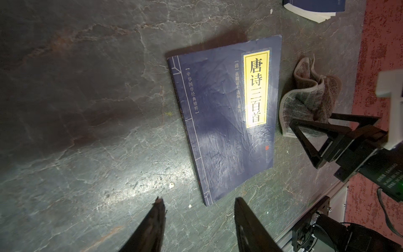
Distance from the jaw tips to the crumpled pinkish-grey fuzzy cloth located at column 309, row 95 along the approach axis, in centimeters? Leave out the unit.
18.6
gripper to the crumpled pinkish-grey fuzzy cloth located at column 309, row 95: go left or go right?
right
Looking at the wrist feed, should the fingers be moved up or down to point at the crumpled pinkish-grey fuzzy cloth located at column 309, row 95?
up
